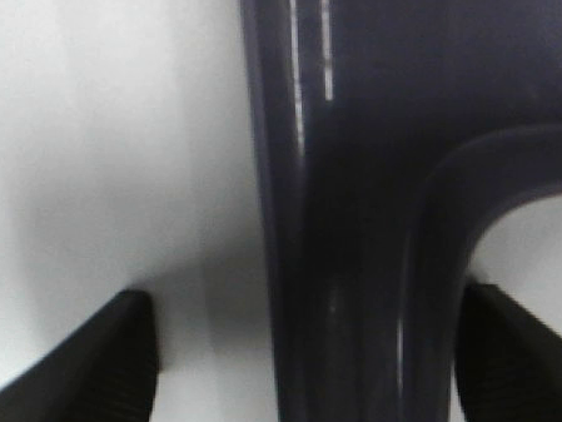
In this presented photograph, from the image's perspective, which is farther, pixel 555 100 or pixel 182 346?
pixel 182 346

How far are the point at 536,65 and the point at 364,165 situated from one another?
3.3cm

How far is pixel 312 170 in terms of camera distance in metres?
0.108

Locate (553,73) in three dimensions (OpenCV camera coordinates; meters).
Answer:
(0.046, -0.023, 0.101)

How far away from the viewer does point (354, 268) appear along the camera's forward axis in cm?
11.5

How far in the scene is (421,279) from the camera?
4.61 inches

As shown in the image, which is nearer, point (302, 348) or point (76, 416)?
point (76, 416)

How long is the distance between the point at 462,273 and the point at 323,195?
32 millimetres

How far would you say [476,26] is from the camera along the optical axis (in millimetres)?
98

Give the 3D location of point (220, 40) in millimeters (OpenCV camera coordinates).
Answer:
(-10, -29, 104)

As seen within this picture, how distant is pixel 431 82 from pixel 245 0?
0.033 meters

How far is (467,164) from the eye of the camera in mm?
107

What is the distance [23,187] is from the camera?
11.5 centimetres

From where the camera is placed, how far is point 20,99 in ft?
0.354

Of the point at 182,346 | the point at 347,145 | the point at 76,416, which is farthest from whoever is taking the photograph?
the point at 182,346

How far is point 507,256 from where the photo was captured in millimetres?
124

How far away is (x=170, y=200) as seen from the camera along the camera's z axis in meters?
0.117

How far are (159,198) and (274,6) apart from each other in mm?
42

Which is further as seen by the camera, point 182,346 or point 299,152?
point 182,346

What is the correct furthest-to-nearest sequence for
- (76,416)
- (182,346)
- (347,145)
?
(182,346) → (347,145) → (76,416)

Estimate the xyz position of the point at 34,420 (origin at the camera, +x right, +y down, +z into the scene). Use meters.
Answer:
(-0.030, 0.025, 0.079)

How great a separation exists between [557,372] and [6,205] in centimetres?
9.7
